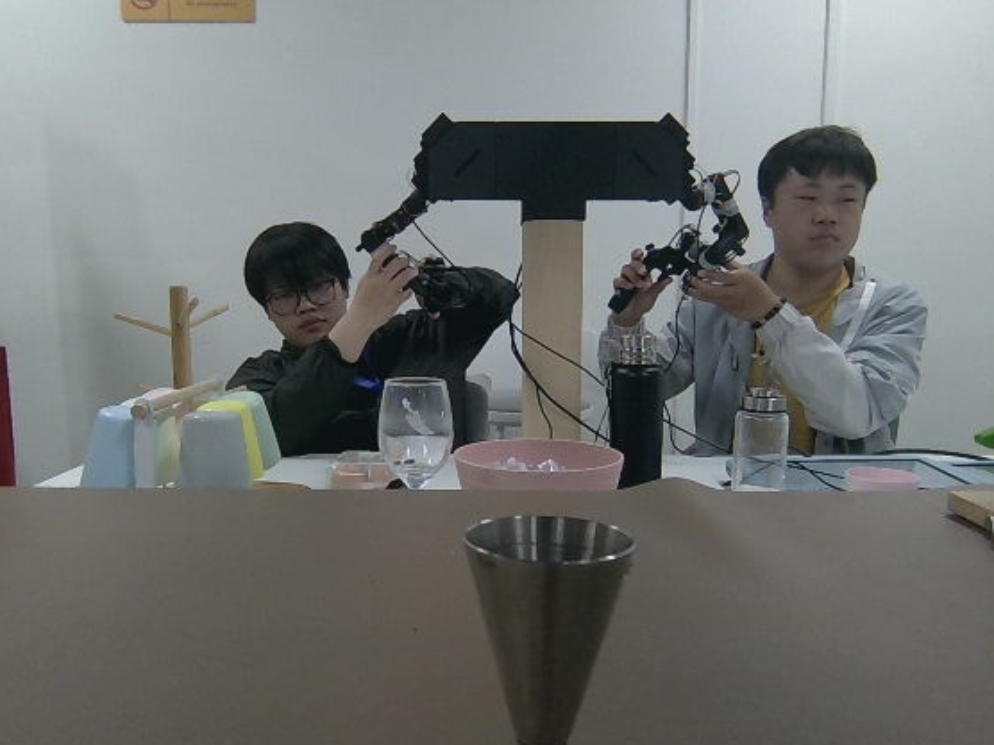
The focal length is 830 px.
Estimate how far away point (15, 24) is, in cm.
249.7
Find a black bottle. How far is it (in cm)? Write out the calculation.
Location: (633, 377)
Endpoints: (610, 410), (660, 410)
Apparent size = 660 - 610 = 50 px
Real size ≈ 6.5 cm
Distance from the camera = focal length × real size / apparent size = 830 × 6.5 / 50 = 107.9 cm
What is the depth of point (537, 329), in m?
1.338
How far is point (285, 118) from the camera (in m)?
2.555
